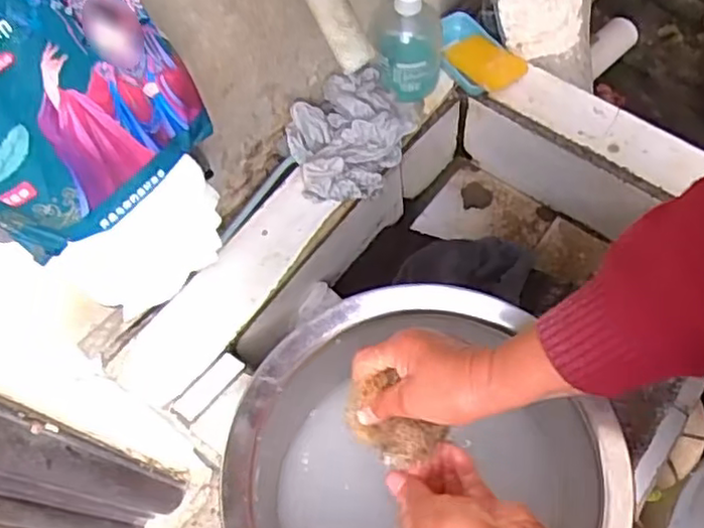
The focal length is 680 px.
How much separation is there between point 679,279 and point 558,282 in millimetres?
346

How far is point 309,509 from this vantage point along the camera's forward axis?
0.558m

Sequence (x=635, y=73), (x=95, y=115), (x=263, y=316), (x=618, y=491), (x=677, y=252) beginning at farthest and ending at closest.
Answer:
(x=635, y=73) > (x=263, y=316) > (x=618, y=491) > (x=95, y=115) > (x=677, y=252)

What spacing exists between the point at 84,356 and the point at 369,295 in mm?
328

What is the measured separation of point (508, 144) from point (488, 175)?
77mm

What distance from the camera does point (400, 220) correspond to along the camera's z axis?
34.61 inches

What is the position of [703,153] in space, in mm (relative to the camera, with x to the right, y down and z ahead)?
(405, -127, 750)

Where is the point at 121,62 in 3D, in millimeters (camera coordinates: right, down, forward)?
(-128, -112, 397)

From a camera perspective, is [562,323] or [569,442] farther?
[569,442]

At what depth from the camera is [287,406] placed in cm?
58.7

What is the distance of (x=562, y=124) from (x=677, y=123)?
801 mm

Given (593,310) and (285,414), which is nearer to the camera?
(593,310)

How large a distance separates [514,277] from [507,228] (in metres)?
0.185

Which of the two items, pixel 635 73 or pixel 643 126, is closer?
pixel 643 126

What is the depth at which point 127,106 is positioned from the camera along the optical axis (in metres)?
0.406

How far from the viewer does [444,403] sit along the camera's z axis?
1.564 feet

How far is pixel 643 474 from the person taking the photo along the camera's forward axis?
23.27 inches

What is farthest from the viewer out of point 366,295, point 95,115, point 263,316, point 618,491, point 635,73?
point 635,73

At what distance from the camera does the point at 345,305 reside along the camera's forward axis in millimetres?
546

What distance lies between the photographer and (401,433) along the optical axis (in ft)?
1.586

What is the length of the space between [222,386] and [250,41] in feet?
1.072

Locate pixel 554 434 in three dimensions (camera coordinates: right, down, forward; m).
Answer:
(0.181, 0.153, 0.587)

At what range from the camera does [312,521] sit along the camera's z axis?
1.819 feet
